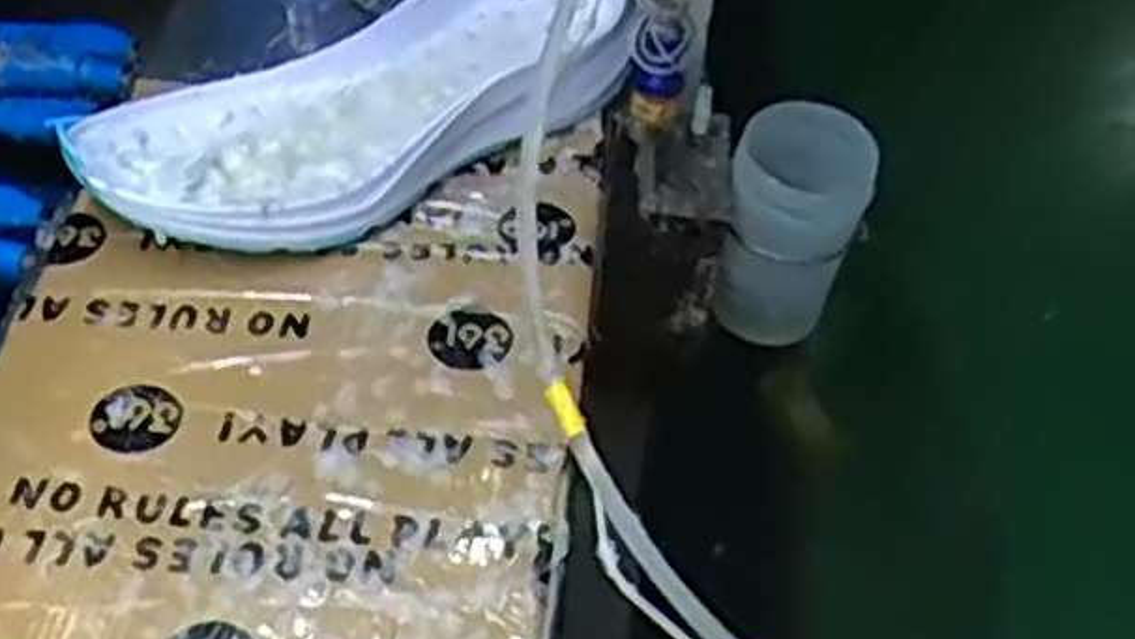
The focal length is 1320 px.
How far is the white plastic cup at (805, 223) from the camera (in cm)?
73.6
